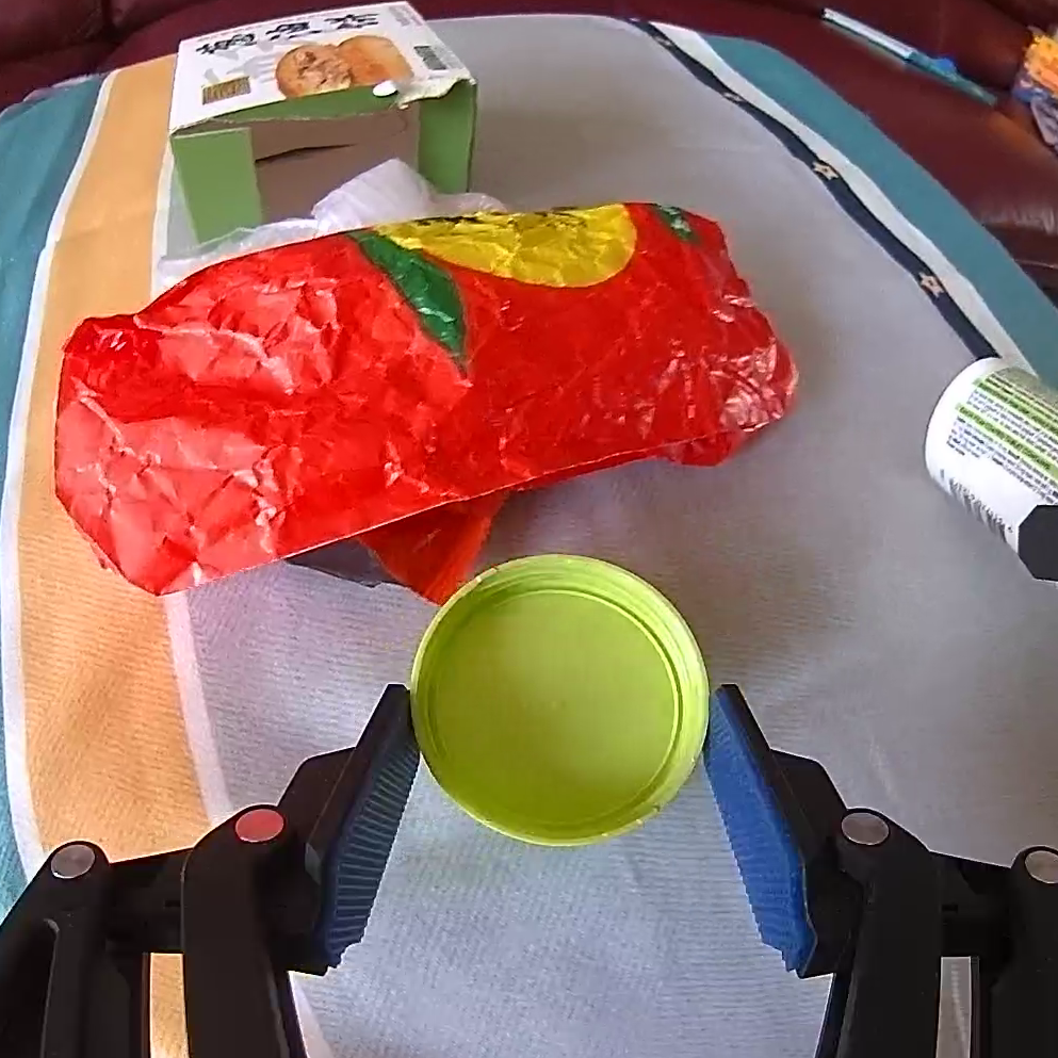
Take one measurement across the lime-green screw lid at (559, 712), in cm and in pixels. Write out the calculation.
True size ~ 5.7 cm
Edge pixels: (559, 555), (559, 845)
Apparent size = 845 - 555 = 290 px
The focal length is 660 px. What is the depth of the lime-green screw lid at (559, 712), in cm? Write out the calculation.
Distance = focal length * true size / apparent size = 660 * 5.7 / 290 = 13.0 cm
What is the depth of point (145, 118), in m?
0.239
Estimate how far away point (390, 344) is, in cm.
12.9
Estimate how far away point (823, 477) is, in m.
0.190
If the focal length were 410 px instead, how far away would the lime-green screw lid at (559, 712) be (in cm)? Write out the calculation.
Distance = focal length * true size / apparent size = 410 * 5.7 / 290 = 8.1 cm
